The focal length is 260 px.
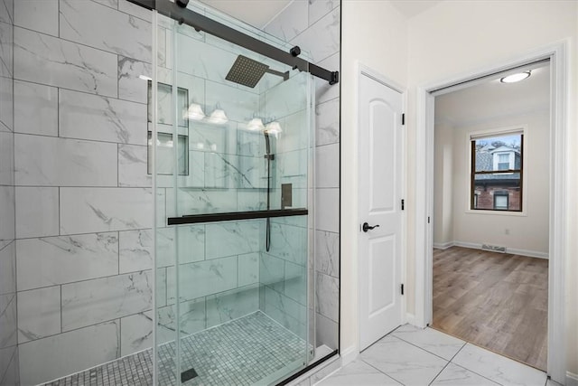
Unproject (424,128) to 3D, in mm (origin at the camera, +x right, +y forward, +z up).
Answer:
(1219, 2326, 579)

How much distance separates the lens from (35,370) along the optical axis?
1.60m

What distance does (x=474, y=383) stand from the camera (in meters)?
1.65

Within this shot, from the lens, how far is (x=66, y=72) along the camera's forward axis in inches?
66.4

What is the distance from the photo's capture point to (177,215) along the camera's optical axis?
3.91ft

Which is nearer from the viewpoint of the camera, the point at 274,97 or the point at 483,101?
the point at 274,97

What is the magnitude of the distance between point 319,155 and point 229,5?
1.62m

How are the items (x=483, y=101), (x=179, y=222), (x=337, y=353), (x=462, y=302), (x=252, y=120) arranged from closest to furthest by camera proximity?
(x=179, y=222)
(x=252, y=120)
(x=337, y=353)
(x=462, y=302)
(x=483, y=101)

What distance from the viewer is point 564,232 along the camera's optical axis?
1622 millimetres

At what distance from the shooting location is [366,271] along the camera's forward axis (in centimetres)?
201

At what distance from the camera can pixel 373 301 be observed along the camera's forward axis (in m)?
2.08

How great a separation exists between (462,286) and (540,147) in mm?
3347

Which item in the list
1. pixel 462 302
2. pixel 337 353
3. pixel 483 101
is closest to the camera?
pixel 337 353

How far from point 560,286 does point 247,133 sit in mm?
2180

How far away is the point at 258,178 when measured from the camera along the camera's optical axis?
1585mm

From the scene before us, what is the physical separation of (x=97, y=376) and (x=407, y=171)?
9.38ft

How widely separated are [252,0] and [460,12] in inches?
68.3

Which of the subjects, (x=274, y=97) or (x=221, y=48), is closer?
(x=221, y=48)

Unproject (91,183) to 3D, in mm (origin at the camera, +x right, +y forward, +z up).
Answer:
(-1360, 1775, 62)

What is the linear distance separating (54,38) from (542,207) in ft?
22.8

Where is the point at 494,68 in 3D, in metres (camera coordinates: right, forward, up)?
(1.55, 1.95, 0.94)

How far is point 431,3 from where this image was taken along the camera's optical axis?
2219mm
